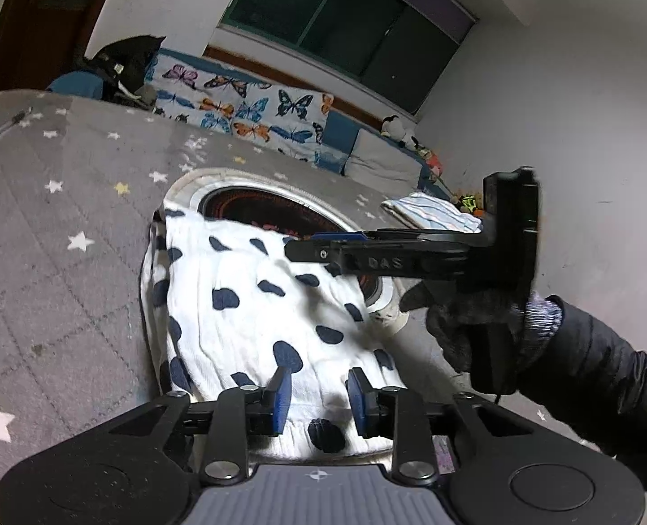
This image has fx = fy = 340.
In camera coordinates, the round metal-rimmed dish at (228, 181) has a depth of 43 centimeters.
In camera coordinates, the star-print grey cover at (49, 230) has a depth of 19 centimeters.
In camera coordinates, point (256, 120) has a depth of 179 centimeters.
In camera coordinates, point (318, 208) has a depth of 50 centimeters.
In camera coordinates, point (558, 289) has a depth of 162 centimeters.
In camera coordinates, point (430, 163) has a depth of 255 centimeters.
